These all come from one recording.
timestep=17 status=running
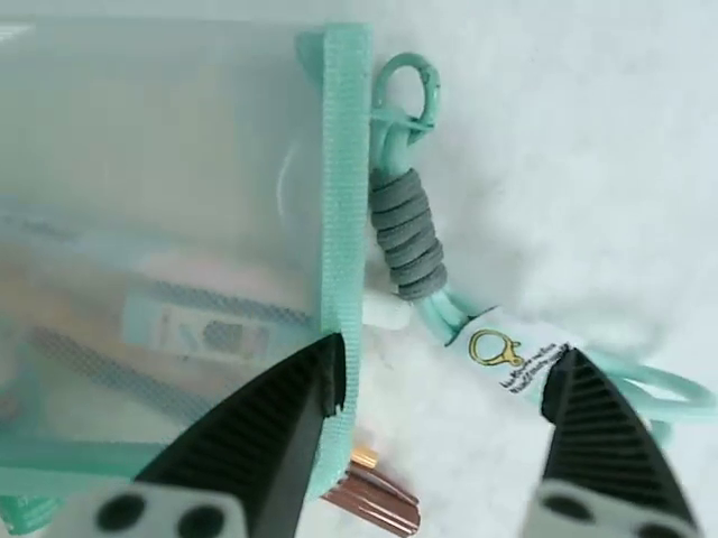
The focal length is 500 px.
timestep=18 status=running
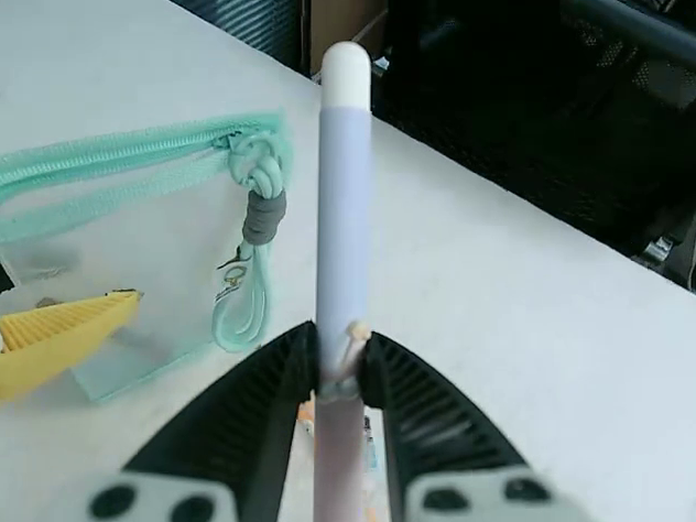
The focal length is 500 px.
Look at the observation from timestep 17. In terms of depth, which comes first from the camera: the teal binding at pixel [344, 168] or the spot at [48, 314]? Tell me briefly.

It looks like the teal binding at pixel [344, 168] is nearer.

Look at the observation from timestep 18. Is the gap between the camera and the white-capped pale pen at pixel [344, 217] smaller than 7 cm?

No

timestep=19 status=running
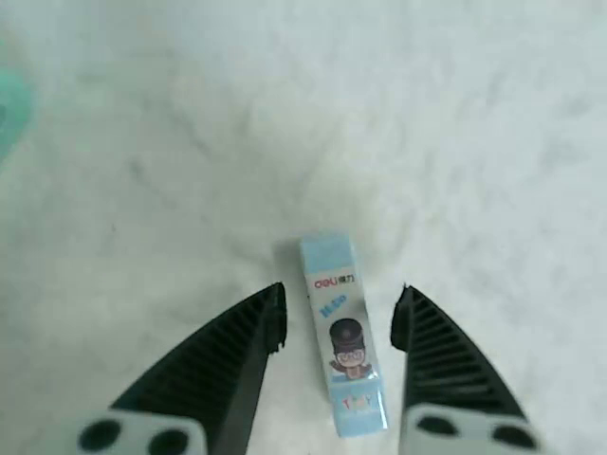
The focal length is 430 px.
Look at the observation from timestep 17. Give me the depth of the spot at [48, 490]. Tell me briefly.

Roughly 14.8 cm.

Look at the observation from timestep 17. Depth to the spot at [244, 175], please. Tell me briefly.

Close to 15.0 cm.

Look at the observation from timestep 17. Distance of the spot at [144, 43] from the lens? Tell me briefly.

It's roughly 14.0 cm from the lens.

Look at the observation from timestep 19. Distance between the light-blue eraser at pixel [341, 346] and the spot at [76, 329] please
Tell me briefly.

Roughly 8.9 cm.

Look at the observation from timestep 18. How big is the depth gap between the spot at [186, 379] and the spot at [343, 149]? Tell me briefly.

Approximately 22.6 cm.

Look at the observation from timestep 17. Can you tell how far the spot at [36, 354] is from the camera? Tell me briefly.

Its depth is about 16.3 cm.

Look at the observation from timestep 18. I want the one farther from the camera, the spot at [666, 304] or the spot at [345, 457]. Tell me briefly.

Looks like the spot at [666, 304].

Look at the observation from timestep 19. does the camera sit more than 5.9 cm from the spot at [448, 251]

Yes

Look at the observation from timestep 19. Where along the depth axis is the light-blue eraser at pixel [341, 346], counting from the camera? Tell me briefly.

The depth is 13.4 cm.

